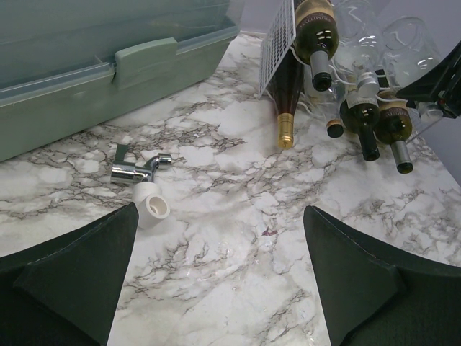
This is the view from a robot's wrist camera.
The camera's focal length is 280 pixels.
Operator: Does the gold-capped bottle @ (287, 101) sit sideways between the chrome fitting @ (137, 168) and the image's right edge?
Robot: Yes
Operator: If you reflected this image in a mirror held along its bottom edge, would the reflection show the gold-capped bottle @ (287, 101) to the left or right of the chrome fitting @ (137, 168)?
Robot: Right
